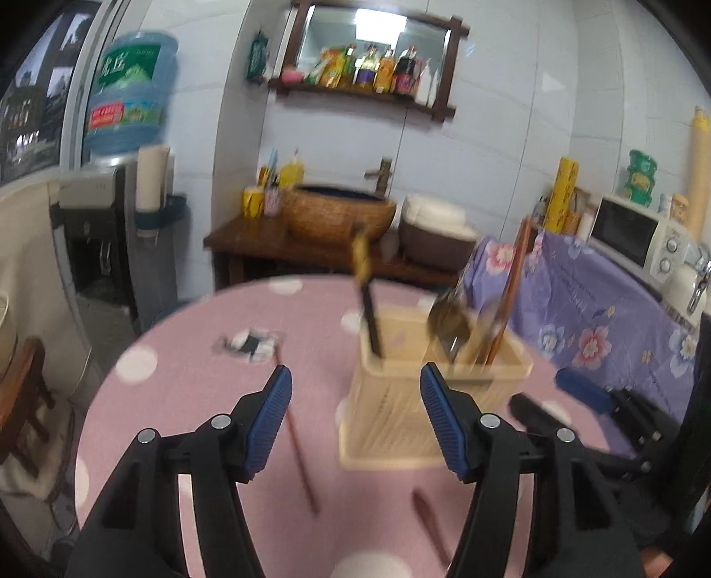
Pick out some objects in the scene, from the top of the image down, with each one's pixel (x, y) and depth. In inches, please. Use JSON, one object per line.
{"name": "woven brown basin", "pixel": [319, 213], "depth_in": 29.1}
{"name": "black and yellow utensil", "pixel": [360, 243], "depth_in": 7.2}
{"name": "brown wooden chopstick", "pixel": [502, 316], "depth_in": 9.0}
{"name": "metal ladle", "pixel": [448, 322], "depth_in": 8.4}
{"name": "beige plastic utensil holder", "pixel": [385, 424], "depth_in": 8.1}
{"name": "brown wooden chopstick", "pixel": [307, 485], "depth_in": 8.6}

